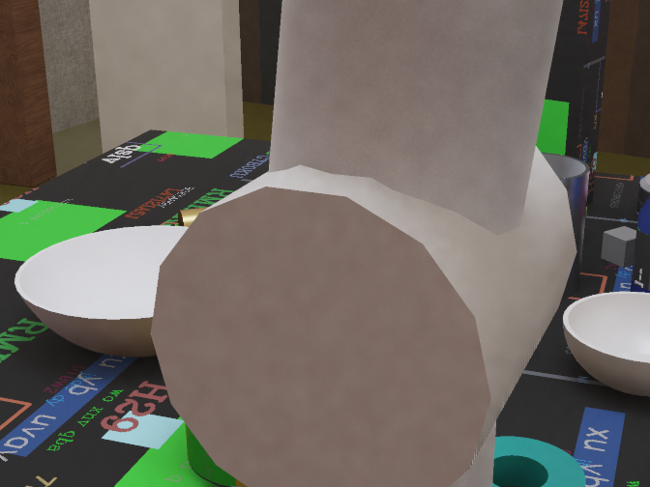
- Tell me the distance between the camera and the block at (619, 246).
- 81.5 cm
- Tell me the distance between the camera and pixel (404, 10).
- 26.6 cm
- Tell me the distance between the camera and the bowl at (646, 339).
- 67.6 cm
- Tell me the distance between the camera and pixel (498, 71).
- 27.7 cm
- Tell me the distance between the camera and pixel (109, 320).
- 62.7 cm
